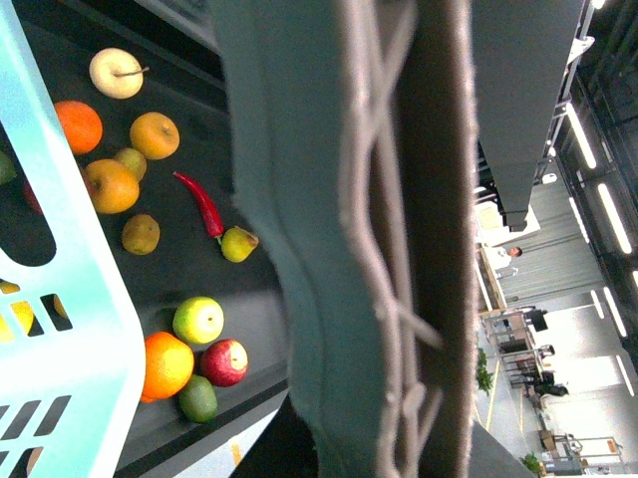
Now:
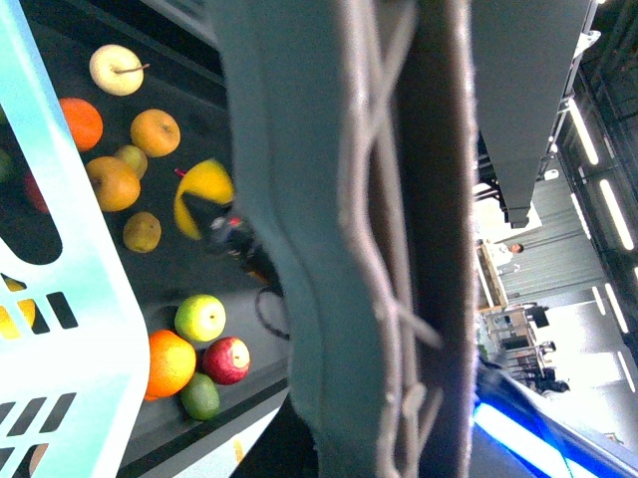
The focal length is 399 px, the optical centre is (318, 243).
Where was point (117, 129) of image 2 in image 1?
[116, 132]
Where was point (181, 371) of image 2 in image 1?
[179, 373]
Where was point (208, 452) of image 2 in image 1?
[206, 454]
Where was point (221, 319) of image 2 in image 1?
[219, 321]
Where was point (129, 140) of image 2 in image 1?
[128, 143]
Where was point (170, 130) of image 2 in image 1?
[170, 133]
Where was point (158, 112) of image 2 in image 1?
[157, 115]
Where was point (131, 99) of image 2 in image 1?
[130, 102]
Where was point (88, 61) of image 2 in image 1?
[88, 64]
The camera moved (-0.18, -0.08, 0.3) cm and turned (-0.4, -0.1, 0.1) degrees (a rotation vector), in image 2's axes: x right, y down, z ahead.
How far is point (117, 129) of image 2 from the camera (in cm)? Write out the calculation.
Match in image 1: (116, 132)
Lens distortion: small
Without the rotation = (116, 132) rotated by (0.4, 0.1, -0.1) degrees = (116, 129)
Disparity in x = 116 - 117 = -1 px, too small to triangulate
Depth by eye ~ 65.7 cm
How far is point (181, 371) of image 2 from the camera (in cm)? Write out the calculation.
Match in image 1: (179, 373)
Lens distortion: small
Without the rotation = (179, 373) rotated by (0.4, 0.1, -0.1) degrees = (180, 370)
Disparity in x = 180 - 181 = -1 px, too small to triangulate
Depth by eye ~ 55.2 cm
